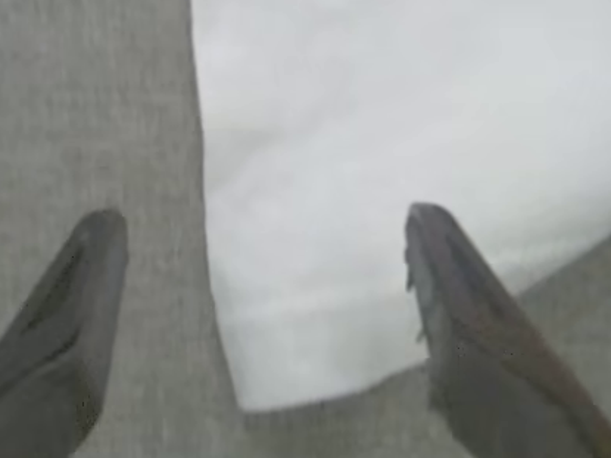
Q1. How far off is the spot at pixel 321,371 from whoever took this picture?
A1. 4.9 inches

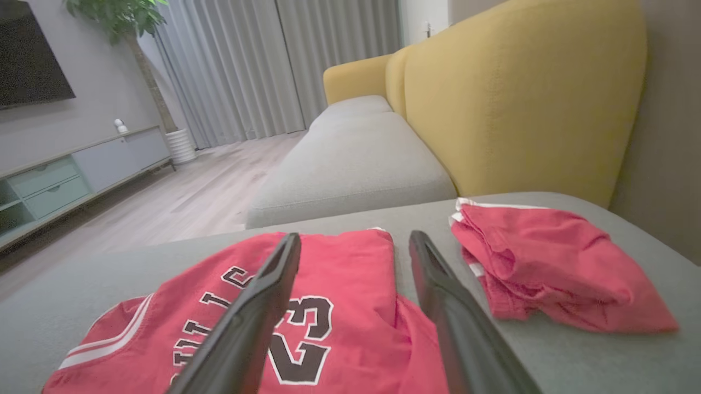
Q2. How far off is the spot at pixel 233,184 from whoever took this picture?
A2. 81.0 inches

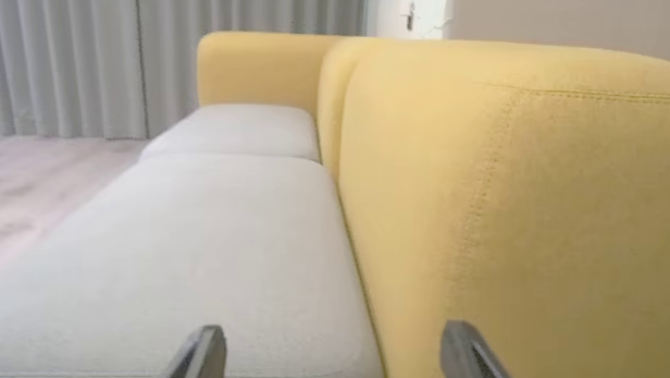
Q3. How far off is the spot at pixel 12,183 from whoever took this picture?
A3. 98.1 inches

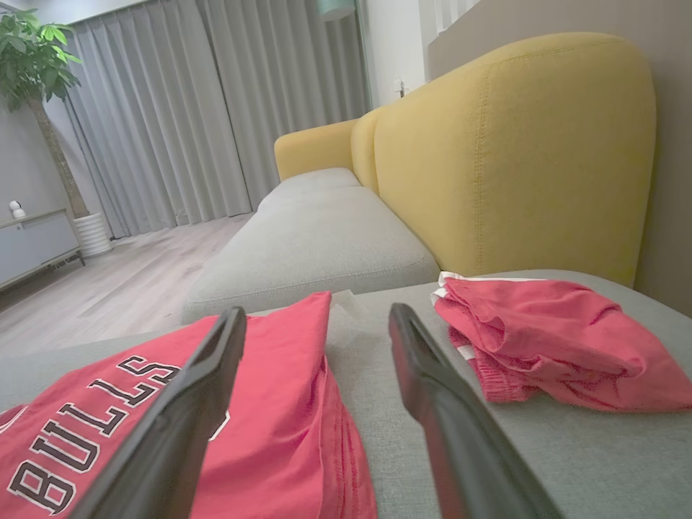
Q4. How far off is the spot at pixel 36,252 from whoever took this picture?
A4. 91.0 inches

